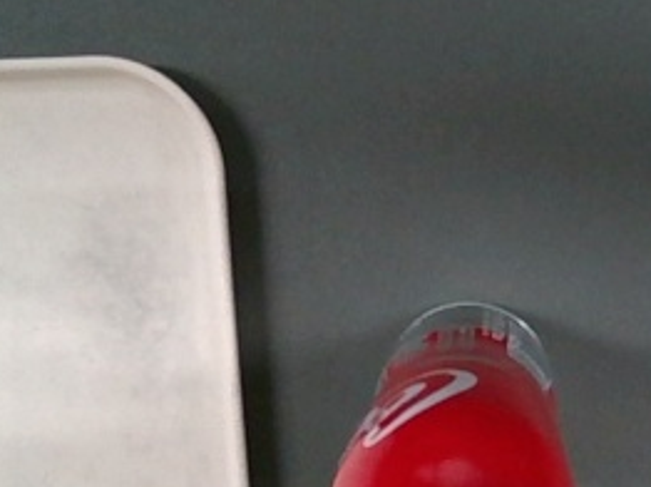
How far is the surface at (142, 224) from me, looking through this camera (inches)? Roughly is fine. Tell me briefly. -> Around 12 in.
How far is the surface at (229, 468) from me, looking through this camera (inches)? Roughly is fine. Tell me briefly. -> Depth: 12 in.
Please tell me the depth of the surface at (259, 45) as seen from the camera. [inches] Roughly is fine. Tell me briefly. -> Maybe 11 in.
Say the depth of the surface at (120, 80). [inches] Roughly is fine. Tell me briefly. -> About 12 in.
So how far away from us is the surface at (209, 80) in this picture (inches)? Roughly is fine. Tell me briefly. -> Estimated at 12 in.
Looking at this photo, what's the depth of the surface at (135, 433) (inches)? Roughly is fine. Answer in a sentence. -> It's roughly 12 in from the lens.
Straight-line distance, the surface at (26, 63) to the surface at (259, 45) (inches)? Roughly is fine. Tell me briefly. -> About 3 in.
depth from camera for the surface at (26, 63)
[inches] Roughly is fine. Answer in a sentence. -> It's about 12 in away.
